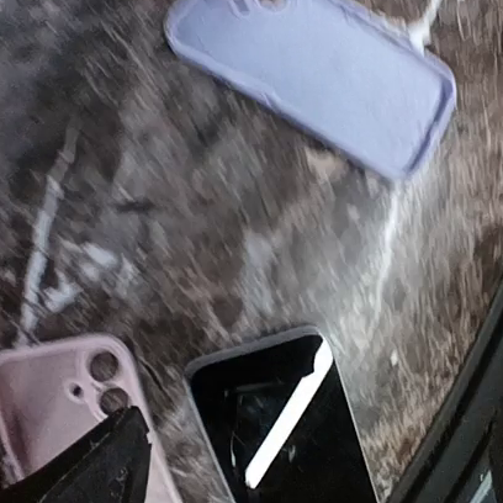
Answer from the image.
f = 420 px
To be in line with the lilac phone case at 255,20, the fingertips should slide 3.3 centimeters to the left.
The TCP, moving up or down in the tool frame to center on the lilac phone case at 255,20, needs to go 9.4 centimeters up.
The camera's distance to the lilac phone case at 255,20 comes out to 21.1 centimeters.
